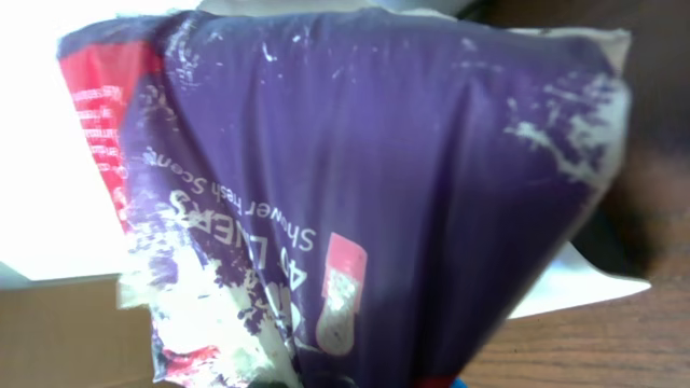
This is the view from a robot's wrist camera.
**Find the real distance, not the image one, between the surface at (x=542, y=320) and the white sheet at (x=588, y=282). Report lengths in millimeters.**
From the surface at (x=542, y=320) to the white sheet at (x=588, y=282) it is 34 mm.

**I'm trying to tell which is farther from the camera, the white sheet at (x=588, y=282) or the surface at (x=542, y=320).**
Comparing the white sheet at (x=588, y=282) with the surface at (x=542, y=320), the object at greater depth is the surface at (x=542, y=320).

**In this photo, does the surface at (x=551, y=313) lie less than 80 mm from the point the shot was taken from? Answer yes or no.**
no

**depth from camera for the surface at (x=650, y=338)
Report lengths in millimeters.**
In this image, the depth of the surface at (x=650, y=338) is roughly 135 mm.

